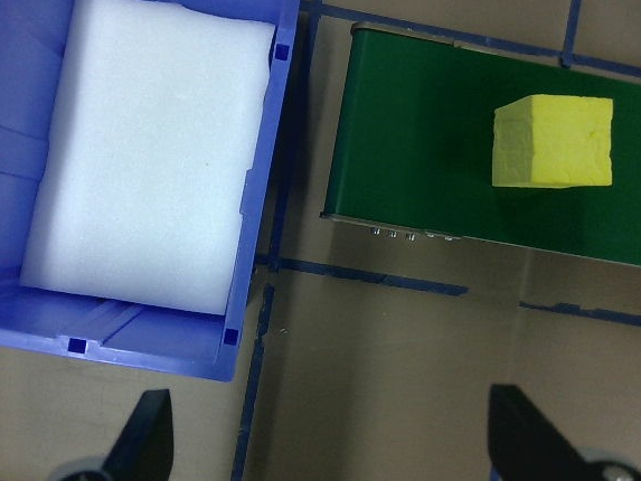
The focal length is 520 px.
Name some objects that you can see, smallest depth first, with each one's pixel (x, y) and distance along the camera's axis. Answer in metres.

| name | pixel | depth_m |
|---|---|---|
| yellow cube | [541, 141] | 0.344 |
| green box | [414, 140] | 0.410 |

